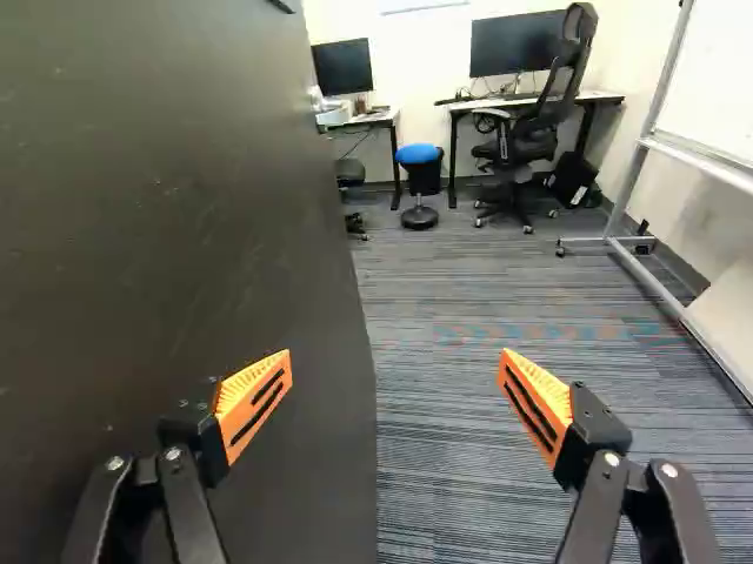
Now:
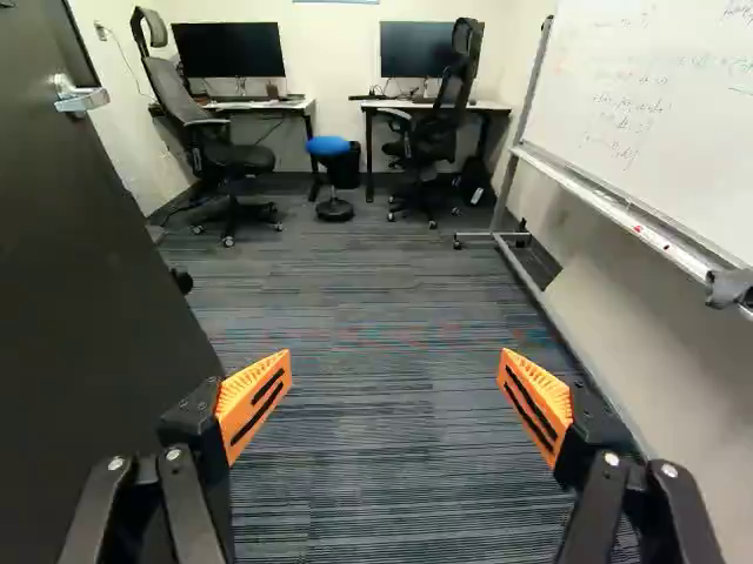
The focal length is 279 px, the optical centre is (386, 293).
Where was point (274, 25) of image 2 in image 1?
[365, 41]
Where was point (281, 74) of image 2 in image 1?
[369, 88]
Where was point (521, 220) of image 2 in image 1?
[642, 222]
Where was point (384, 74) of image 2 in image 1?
[472, 75]
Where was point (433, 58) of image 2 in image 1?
[527, 51]
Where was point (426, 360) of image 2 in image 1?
hidden
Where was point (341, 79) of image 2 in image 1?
[427, 85]
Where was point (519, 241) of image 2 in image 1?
[641, 247]
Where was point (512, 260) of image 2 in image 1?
[639, 269]
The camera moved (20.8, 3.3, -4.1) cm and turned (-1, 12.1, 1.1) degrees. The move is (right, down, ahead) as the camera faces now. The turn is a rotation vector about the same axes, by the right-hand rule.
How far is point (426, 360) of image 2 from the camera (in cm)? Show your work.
Same point in image 1: hidden, so can't triangulate
Depth by eye ≈ 125.0 cm
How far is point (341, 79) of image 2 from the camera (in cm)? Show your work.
Same point in image 1: (427, 85)
Lens distortion: small
With the camera's turn undone = (427, 85) rotated by (1, -12.1, -1.1) degrees = (364, 79)
Parallax in x = 364 - 341 = 23 px
Pixels from centre = 364 - 386 = -22 px
Depth = (focal length * move right - pixels from centre * move ahead) / parallax = (279 * 20.8 - (-22) * (-4.1)) / 23 = (5803.2 - 90.2) / 23 = 5713 / 23 = 248.4 cm
